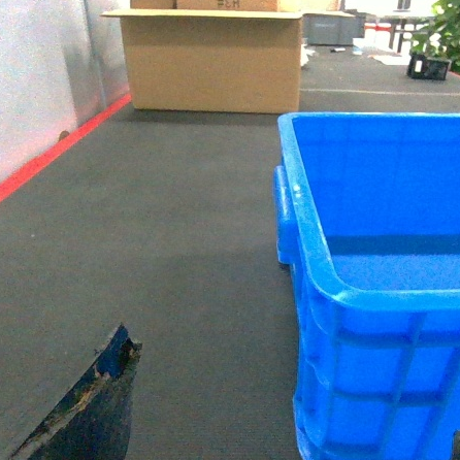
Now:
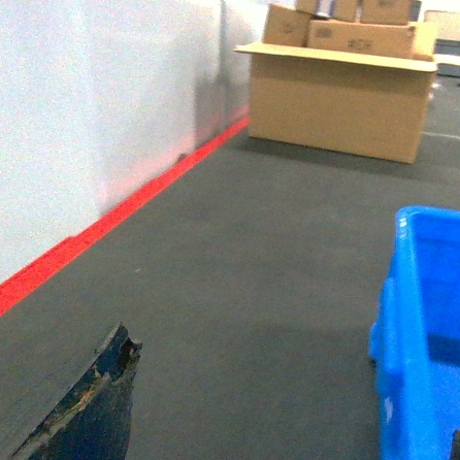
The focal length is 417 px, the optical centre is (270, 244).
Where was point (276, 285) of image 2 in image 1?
[182, 225]
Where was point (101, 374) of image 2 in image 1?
on the gripper
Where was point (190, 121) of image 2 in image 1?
[65, 95]
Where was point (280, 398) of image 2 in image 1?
[200, 311]
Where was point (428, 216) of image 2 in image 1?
[307, 118]
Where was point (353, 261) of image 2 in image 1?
[253, 196]
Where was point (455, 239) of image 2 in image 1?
[333, 137]
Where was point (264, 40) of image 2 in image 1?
[132, 6]
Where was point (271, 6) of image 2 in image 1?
out of view
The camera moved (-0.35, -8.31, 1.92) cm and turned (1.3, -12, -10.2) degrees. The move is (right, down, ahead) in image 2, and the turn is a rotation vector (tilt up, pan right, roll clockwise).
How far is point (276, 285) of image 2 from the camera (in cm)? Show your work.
In image 1: (182, 225)
Lens distortion: small
Without the rotation = (182, 225) rotated by (-1.3, 12, 10.2) degrees = (274, 227)
Parallax in y = 227 - 285 = -58 px
Pixels from centre = 227 - 244 = -17 px
Depth = (focal length * move down - pixels from centre * move ahead) / parallax = (417 * (-8.31) - (-17) * 1.92) / (-58) = (-3465.27 - (-32.64)) / (-58) = -3432.63 / (-58) = 59.2 cm
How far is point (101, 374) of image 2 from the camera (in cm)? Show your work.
In image 1: it moves with the camera, so can't triangulate
Depth: about 8.3 cm
